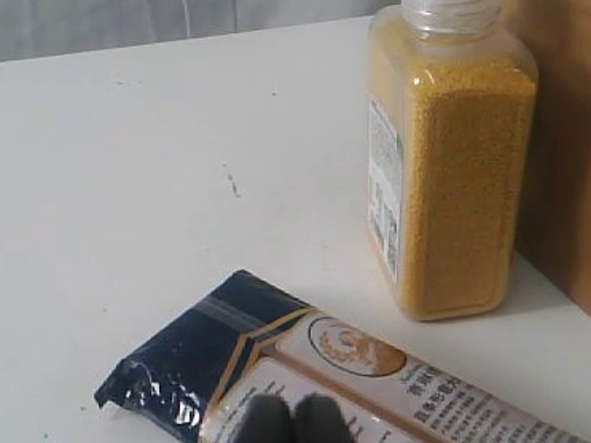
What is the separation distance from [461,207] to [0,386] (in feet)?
0.727

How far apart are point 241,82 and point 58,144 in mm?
153

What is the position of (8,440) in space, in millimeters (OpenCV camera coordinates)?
(-122, 93, 330)

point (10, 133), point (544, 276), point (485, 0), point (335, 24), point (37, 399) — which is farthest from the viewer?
point (335, 24)

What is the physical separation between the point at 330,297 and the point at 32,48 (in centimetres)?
49.6

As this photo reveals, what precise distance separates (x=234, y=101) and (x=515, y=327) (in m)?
0.300

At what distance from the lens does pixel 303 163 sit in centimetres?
50.9

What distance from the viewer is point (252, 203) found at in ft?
1.548

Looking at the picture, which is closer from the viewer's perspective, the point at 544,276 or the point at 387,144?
the point at 387,144

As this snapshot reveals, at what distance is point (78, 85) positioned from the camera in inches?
24.89

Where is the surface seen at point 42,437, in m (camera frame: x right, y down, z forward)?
(-0.108, 0.092, 0.331)

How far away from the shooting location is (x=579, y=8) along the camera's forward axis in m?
0.321

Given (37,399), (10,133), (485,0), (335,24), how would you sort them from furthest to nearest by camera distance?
(335,24) → (10,133) → (37,399) → (485,0)

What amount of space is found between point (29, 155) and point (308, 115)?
0.196 meters

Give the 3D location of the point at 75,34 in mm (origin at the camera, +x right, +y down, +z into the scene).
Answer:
(-211, -179, 756)

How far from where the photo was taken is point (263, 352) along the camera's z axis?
0.324 meters

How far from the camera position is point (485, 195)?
0.333m

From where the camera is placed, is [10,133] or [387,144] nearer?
[387,144]

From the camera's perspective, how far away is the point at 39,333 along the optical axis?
38.4 cm

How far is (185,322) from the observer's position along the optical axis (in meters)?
0.342

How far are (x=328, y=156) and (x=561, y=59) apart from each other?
19.9 centimetres

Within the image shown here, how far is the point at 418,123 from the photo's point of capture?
31.2cm

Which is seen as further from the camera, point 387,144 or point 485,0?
point 387,144
